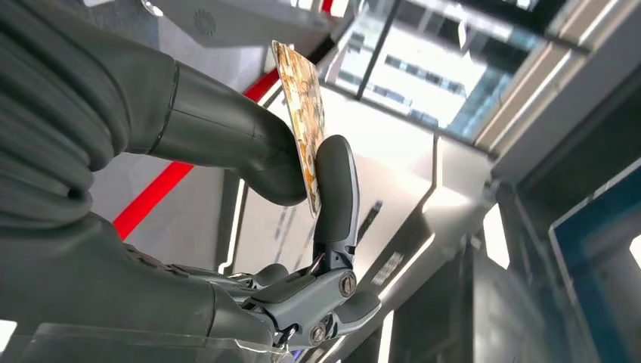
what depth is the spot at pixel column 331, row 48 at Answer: The spot at pixel column 331, row 48 sits about 1034 millimeters away.
